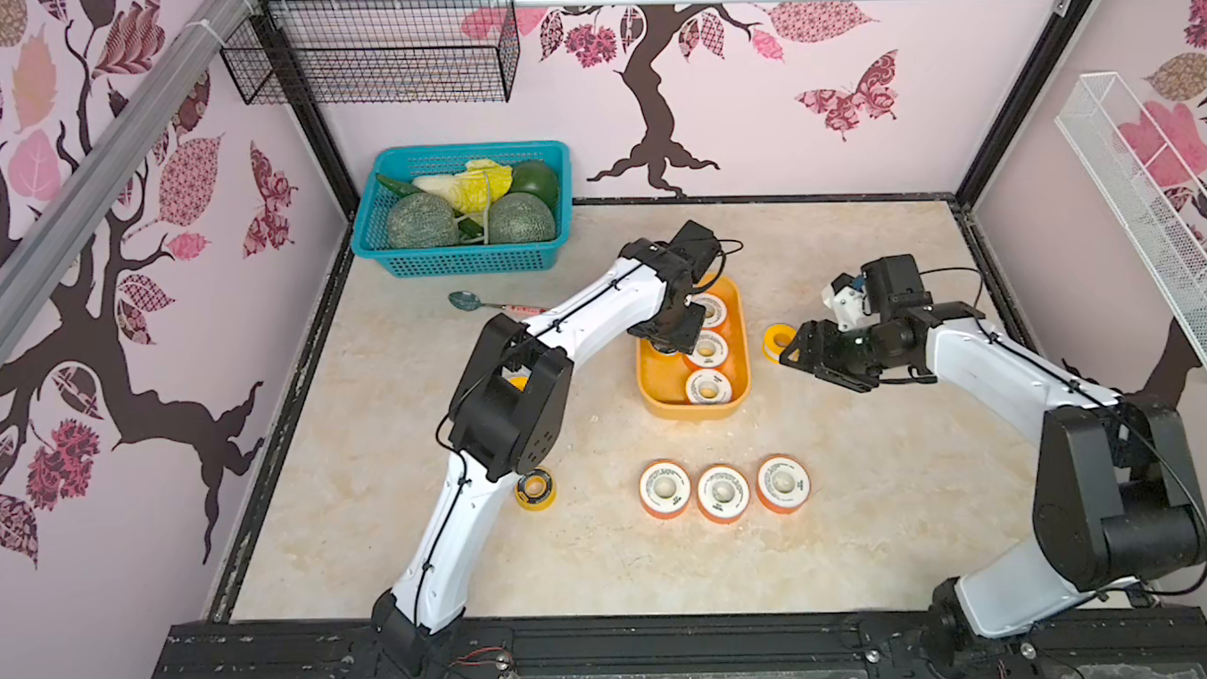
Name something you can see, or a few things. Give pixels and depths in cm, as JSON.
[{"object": "yellow white cabbage toy", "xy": [473, 190], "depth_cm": 112.8}, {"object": "dark green avocado", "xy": [527, 176], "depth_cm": 114.9}]
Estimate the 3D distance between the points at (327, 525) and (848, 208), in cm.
101.4
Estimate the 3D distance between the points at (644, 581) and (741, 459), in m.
0.21
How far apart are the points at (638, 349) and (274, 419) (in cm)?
58.0
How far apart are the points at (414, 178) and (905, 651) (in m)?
1.04
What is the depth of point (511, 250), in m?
1.06
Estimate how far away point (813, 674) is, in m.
0.75
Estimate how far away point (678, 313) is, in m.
0.83
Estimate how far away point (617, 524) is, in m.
0.86
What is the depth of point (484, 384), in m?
0.59
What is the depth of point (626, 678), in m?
0.74
